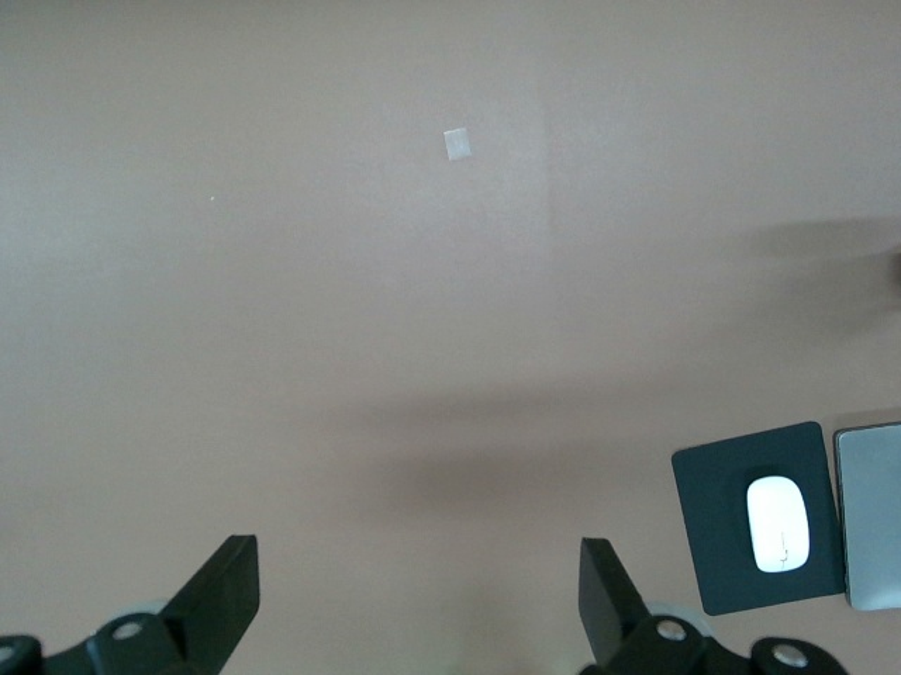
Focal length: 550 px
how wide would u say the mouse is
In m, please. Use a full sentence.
The estimated width of the mouse is 0.059 meters.
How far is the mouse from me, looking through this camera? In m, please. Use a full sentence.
The distance from the camera to the mouse comes out to 0.588 meters.
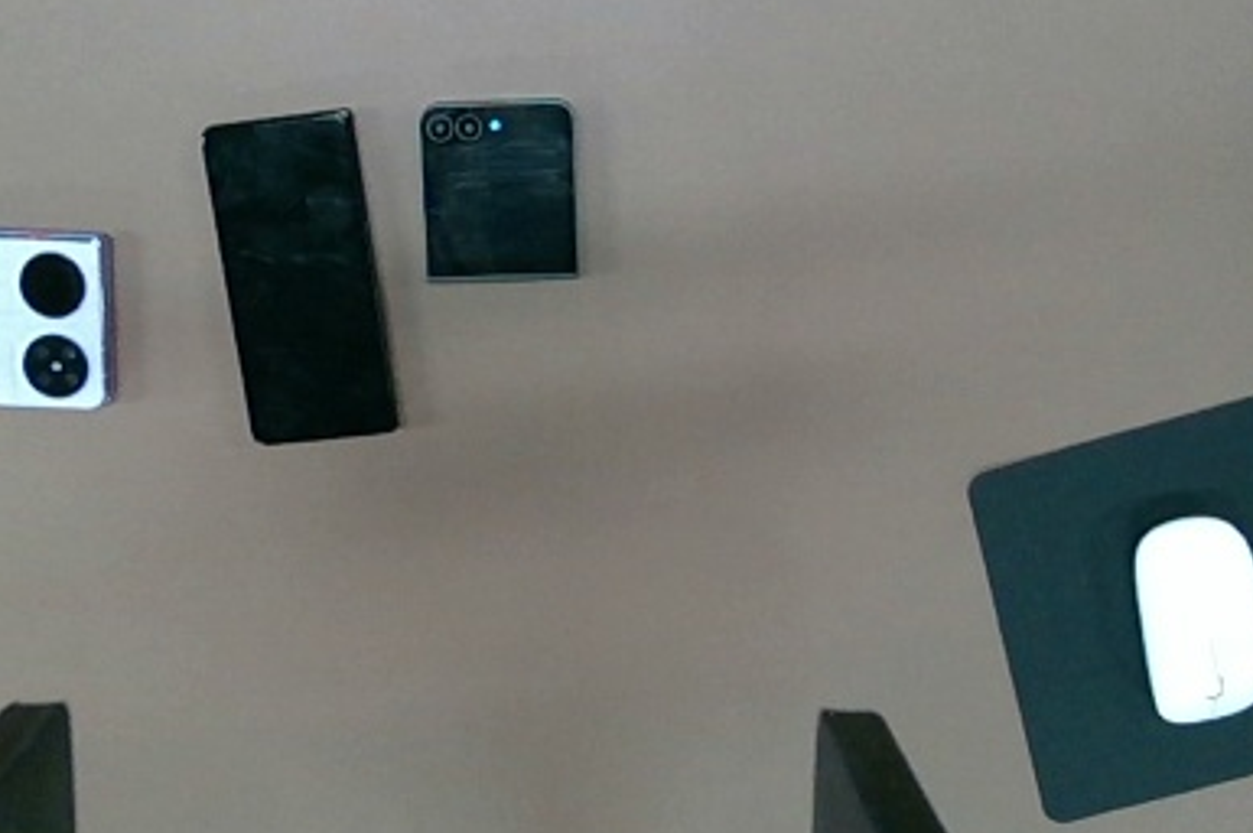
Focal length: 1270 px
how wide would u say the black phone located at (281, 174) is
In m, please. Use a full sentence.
The estimated width of the black phone located at (281, 174) is 0.070 meters.
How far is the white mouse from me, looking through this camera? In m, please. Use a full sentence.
The distance from the camera to the white mouse comes out to 0.612 meters.
